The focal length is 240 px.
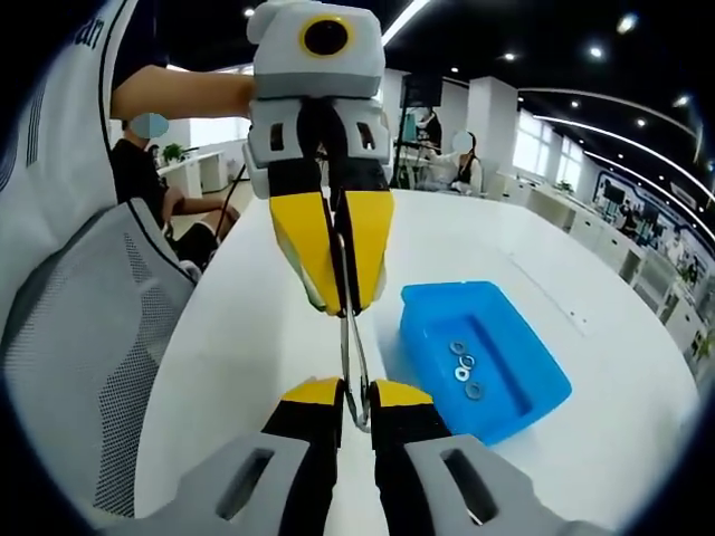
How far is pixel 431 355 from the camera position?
173 millimetres

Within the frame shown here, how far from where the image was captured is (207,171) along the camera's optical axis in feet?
10.17

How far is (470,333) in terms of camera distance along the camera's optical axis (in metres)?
0.25

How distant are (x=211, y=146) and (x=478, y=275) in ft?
15.77

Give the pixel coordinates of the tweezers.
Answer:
(355, 420)

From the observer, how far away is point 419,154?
2053mm

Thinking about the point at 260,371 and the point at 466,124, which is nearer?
the point at 260,371

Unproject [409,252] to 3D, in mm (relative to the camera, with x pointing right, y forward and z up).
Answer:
(88, 410, 37)

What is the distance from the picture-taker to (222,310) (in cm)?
25.2

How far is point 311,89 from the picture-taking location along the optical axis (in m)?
0.11

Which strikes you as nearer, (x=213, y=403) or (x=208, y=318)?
(x=213, y=403)

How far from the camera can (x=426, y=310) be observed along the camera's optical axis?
25.0cm

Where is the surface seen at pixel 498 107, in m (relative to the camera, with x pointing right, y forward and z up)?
(2.411, 2.795, 2.871)

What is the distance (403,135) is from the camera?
171.9 cm

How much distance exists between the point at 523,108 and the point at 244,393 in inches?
234.76

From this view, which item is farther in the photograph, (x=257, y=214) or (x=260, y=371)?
(x=257, y=214)

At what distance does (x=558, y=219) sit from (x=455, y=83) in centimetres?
319.7

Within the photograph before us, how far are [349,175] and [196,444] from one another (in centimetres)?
22.3
